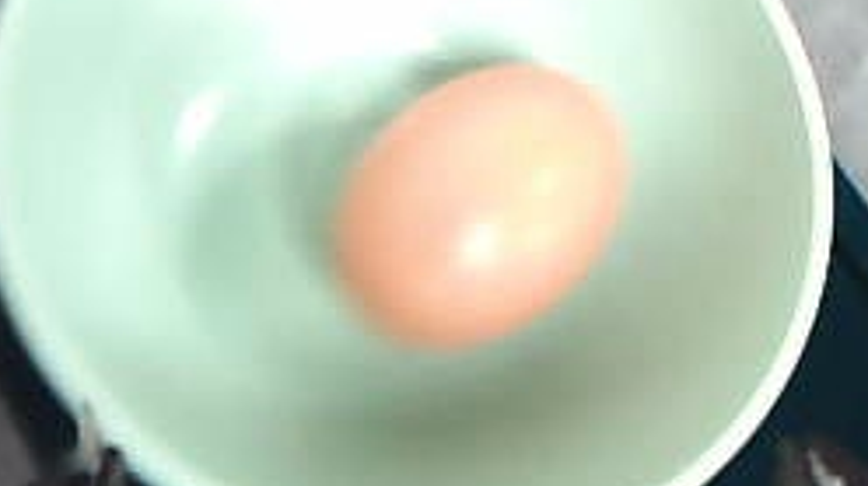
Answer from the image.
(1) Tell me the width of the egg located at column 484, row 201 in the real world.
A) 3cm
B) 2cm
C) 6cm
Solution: C) 6cm
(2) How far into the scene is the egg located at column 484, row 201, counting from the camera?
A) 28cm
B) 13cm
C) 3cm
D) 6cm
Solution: A) 28cm
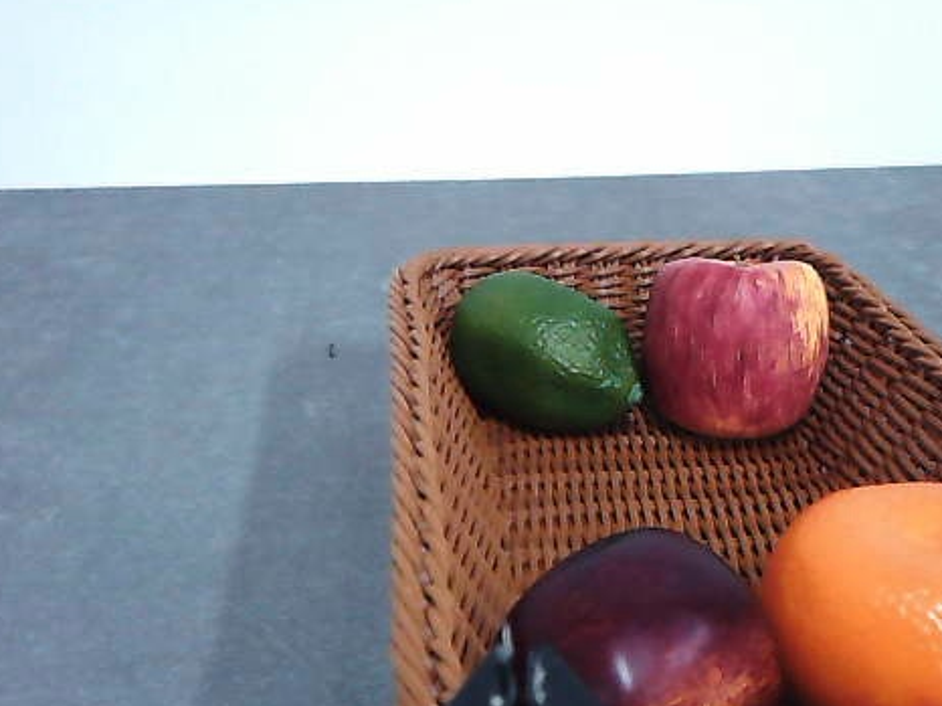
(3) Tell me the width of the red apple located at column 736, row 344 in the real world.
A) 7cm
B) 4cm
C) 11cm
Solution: A) 7cm
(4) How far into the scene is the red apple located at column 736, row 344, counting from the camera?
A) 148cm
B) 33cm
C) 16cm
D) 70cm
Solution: B) 33cm
